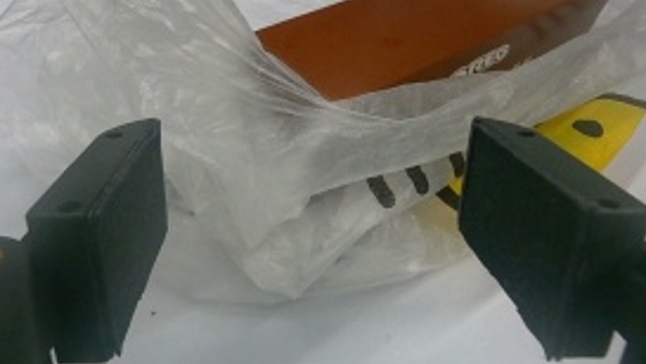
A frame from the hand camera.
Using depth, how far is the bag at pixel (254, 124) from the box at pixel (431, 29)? My estimate is 10.0 centimetres.
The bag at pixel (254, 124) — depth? It's roughly 13.3 centimetres from the lens.
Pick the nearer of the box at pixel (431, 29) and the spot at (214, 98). The closer one is the spot at (214, 98).
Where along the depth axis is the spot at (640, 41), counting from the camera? Maybe 22.4 centimetres.
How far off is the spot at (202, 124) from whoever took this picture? Its depth is about 12.7 centimetres.
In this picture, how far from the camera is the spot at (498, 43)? It's 21.1 centimetres away.
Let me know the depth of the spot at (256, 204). The camera is 14.1 centimetres from the spot at (256, 204).
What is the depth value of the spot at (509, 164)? I'd estimate 9.4 centimetres.
